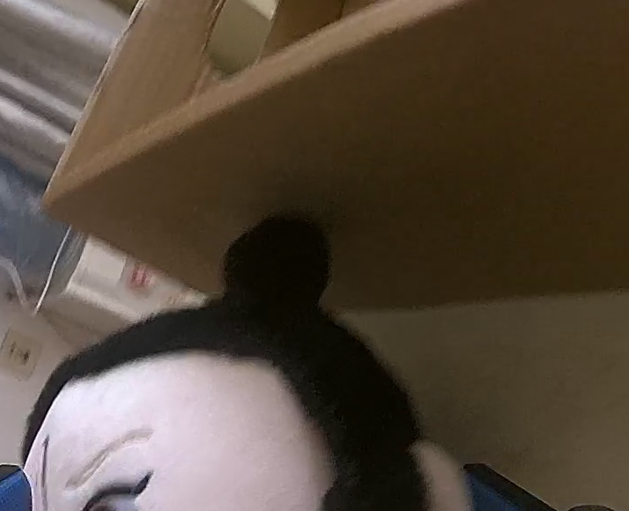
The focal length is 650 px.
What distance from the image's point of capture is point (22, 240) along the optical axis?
106.2cm

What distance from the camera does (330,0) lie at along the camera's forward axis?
37.0 centimetres

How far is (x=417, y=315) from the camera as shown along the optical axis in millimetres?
251

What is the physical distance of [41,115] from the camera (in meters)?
0.97

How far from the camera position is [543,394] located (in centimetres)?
20.6
